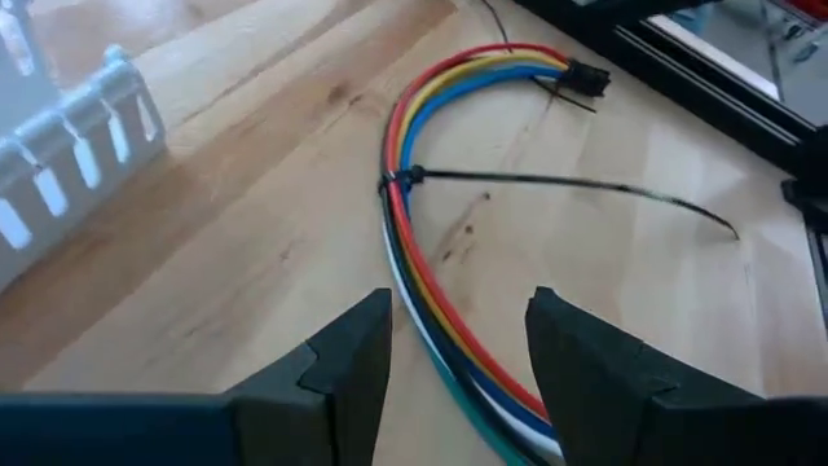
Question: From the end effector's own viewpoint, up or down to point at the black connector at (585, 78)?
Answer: up

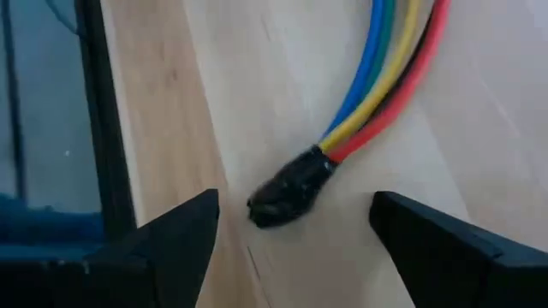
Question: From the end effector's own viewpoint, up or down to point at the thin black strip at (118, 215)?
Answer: down

